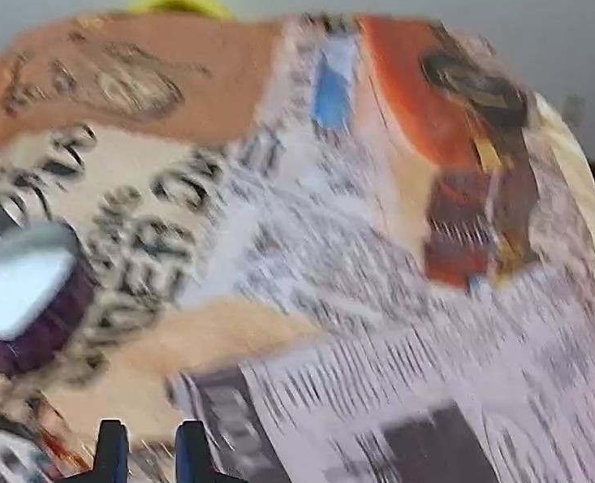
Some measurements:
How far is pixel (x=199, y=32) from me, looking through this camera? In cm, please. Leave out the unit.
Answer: 68.3
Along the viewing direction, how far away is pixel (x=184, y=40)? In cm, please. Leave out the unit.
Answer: 66.7
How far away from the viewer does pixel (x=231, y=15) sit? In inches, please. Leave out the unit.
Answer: 51.0
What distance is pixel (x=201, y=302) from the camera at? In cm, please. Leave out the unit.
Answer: 25.9
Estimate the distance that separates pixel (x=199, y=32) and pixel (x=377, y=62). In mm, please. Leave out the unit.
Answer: 256
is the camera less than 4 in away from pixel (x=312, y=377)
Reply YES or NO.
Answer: NO
